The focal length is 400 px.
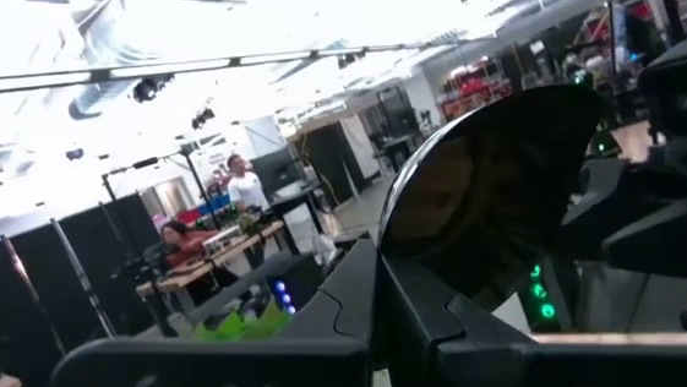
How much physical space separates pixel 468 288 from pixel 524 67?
548.2 centimetres

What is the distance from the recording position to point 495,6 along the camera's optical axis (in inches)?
193.40

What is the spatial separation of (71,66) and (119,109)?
58.33 inches

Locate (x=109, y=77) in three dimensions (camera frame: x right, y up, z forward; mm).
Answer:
(-2037, 1007, 3430)

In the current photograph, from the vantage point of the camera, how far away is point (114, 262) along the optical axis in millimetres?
4349

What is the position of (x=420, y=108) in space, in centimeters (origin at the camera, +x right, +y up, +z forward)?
(103.6, 114.5, 532.9)

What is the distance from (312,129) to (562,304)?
3.93 meters

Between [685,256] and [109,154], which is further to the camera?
[109,154]

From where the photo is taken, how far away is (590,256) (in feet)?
0.63

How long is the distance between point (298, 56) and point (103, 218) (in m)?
2.94

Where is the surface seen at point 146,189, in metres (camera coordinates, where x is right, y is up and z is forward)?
(-2.153, 0.046, 4.317)

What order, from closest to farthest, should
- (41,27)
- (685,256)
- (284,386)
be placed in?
(284,386), (685,256), (41,27)

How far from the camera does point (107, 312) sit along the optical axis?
4.22 meters

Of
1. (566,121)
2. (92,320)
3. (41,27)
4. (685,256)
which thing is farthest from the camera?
(92,320)

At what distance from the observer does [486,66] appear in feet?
16.62

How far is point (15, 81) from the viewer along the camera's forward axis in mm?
2858

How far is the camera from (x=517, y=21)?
4.87 metres

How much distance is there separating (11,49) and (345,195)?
3.53 metres

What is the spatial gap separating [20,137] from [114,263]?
5.271 feet

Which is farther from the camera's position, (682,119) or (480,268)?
(682,119)

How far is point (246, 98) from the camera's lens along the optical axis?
17.224 ft

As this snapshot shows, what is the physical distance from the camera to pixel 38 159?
14.149 ft

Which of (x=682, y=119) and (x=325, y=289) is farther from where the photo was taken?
(x=682, y=119)
